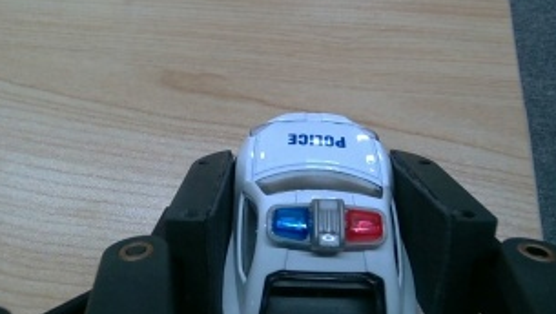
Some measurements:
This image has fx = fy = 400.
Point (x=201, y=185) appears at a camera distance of 82mm.
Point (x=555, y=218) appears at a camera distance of 779mm.
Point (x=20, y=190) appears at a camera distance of 114mm.
